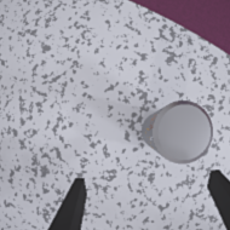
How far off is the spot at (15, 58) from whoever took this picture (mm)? ~311 millimetres
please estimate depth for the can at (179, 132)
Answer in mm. ~156 millimetres
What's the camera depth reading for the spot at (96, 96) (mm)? ~298 millimetres
